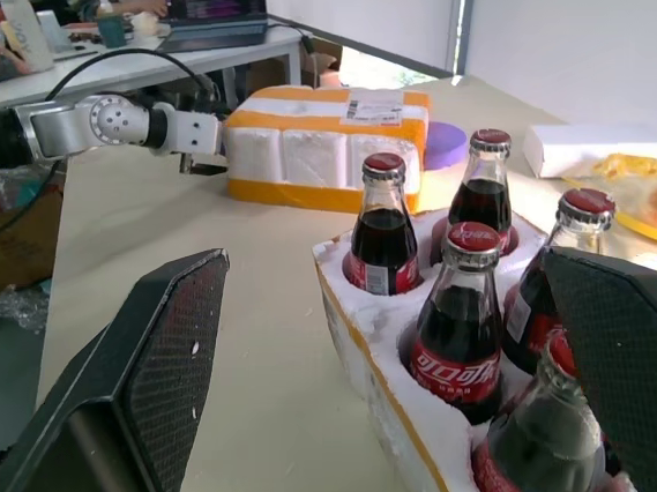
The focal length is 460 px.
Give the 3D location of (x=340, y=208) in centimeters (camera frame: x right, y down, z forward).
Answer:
(1.5, -4.6, 56.3)

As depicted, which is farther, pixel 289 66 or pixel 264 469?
pixel 289 66

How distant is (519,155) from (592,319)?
0.632 metres

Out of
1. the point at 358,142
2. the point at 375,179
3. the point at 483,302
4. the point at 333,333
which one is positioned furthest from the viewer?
the point at 358,142

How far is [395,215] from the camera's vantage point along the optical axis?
0.305 metres

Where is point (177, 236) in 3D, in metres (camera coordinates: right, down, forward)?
(-0.184, -0.012, 0.553)

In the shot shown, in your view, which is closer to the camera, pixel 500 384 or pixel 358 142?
pixel 500 384

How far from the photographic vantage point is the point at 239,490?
30.7 cm

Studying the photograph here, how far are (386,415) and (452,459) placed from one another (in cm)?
6.5

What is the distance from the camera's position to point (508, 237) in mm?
355

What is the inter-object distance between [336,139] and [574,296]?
445 millimetres

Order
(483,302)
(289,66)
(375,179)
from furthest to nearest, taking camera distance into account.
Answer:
1. (289,66)
2. (375,179)
3. (483,302)

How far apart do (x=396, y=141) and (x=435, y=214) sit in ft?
0.500

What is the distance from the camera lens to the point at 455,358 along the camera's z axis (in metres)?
0.251

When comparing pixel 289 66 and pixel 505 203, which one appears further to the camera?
pixel 289 66

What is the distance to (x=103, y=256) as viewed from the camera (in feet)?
1.730

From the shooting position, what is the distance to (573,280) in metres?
0.091

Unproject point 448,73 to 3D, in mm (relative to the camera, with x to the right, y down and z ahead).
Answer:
(301, -432, 1132)

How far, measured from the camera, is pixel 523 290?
0.284 metres

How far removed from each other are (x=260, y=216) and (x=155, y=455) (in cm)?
52.2

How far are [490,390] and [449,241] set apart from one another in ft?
0.339

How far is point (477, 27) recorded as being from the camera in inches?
39.29

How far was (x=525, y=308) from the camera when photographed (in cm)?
28.3
